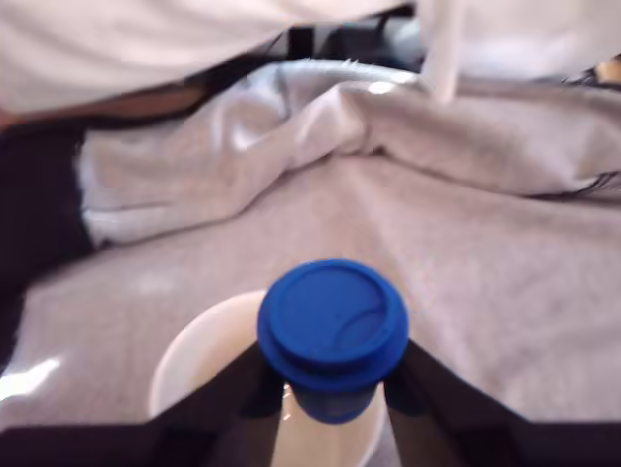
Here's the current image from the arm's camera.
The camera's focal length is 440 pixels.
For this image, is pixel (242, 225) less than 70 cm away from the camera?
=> yes
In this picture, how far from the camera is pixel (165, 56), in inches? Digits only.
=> 12.0
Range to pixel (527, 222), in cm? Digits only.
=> 32.3
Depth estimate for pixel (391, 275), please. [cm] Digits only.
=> 28.9
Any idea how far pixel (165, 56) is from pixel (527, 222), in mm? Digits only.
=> 280
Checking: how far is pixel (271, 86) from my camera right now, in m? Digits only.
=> 0.349
